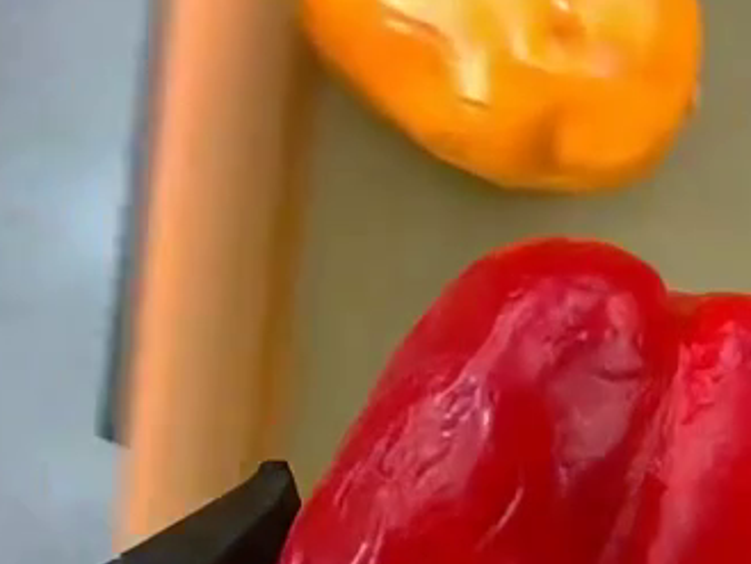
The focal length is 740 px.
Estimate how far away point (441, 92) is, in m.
0.153
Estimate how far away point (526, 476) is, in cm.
7.1
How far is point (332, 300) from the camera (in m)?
0.207
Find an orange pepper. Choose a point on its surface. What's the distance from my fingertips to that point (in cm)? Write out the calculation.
Where the fingertips would meet: pixel (515, 497), depth ≈ 11.0 cm
Orange pepper: pixel (523, 51), depth ≈ 14.2 cm
Forward = object depth − fingertip depth = 14.2 − 11.0 = 3.2 cm
Right of the fingertips ≈ 0.5 cm
Down from the fingertips ≈ -8.0 cm
Total distance = √(forward² + right² + down²) = √(3.2² + 0.5² + (-8.0)²) = 8.6 cm
